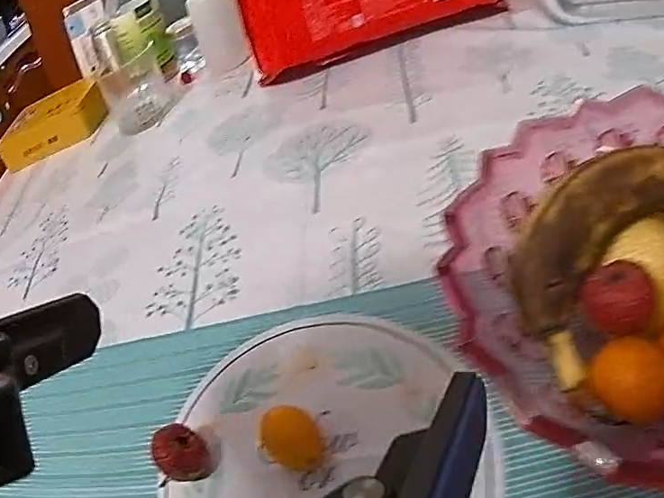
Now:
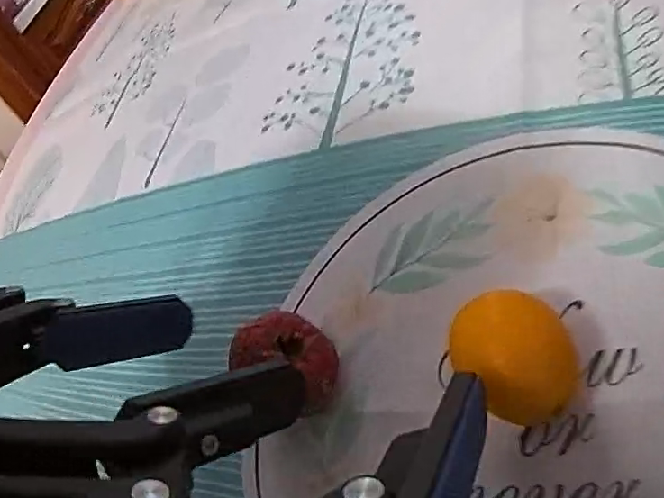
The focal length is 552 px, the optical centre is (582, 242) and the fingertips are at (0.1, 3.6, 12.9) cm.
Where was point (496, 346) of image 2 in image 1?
[283, 434]
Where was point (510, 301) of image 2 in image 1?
[289, 411]
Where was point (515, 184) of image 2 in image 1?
[292, 351]
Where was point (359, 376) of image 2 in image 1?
[219, 458]
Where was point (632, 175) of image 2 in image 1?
[353, 340]
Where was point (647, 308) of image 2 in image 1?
[359, 411]
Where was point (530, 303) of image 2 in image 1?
[300, 412]
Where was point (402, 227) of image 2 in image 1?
[235, 378]
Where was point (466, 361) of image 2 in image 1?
[269, 443]
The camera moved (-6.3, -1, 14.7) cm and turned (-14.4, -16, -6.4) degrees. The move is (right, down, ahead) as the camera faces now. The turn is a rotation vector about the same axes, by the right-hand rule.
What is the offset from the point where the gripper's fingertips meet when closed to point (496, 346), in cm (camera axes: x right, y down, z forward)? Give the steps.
Same point in image 1: (283, 434)
Lens distortion: too large to triangulate
Estimated depth ≈ 13.0 cm
Right of the camera = (x - centre x) * depth / focal length = (496 - 582) * 13.0 / 552 = -2.0 cm
Down from the camera = (y - centre y) * depth / focal length = (346 - 242) * 13.0 / 552 = 2.4 cm
From the fingertips = (right, down, depth) - fingertips = (-2.0, 2.4, 13.0) - (0.1, 3.6, 12.9) = (-2.1, -1.2, 0.1) cm
Between the fingers? maybe
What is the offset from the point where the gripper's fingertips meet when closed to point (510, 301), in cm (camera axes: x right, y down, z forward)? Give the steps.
Same point in image 1: (289, 411)
Lens distortion: too large to triangulate
Estimated depth ≈ 13.8 cm
Right of the camera = (x - centre x) * depth / focal length = (510 - 582) * 13.8 / 552 = -1.8 cm
Down from the camera = (y - centre y) * depth / focal length = (301 - 242) * 13.8 / 552 = 1.5 cm
From the fingertips = (right, down, depth) - fingertips = (-1.8, 1.5, 13.8) - (0.1, 3.6, 12.9) = (-1.9, -2.1, 0.9) cm
Between the fingers? no
